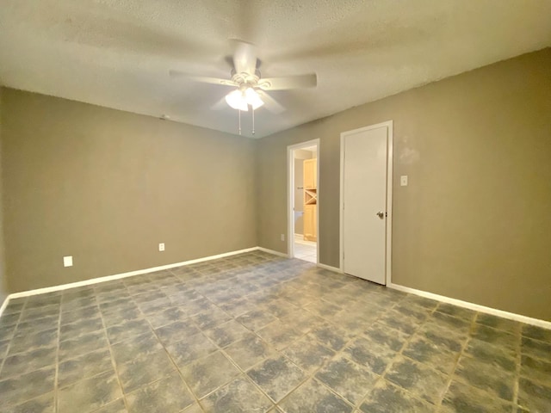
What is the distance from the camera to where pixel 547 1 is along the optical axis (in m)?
1.45

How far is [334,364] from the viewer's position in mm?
1581

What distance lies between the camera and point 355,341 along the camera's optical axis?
6.01 feet

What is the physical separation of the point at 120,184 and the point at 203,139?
5.05 feet

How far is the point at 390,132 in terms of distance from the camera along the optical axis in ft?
9.25

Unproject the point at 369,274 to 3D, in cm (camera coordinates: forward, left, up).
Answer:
(308, -130, -93)

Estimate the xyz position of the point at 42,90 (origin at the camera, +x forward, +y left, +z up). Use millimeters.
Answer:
(2621, 2735, 1360)

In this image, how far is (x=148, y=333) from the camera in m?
1.96

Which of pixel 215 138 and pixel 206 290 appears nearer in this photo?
pixel 206 290

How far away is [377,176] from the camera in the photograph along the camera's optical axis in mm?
2969

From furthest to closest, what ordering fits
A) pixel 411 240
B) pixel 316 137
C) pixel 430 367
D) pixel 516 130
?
pixel 316 137 → pixel 411 240 → pixel 516 130 → pixel 430 367

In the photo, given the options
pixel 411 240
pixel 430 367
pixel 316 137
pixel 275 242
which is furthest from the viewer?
pixel 275 242

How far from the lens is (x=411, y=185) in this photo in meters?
2.69

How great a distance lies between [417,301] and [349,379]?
5.03 ft

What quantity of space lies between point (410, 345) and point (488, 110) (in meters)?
2.31

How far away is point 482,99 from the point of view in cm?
220

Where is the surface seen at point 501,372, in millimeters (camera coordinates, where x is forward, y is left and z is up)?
(1486, -1505, -1109)

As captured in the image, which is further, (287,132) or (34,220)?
(287,132)

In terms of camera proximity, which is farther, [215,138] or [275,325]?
[215,138]

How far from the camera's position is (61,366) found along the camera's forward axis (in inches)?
62.4

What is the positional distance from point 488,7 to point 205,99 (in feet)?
8.78

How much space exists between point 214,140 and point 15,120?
2.49 meters

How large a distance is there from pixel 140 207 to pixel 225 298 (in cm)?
203
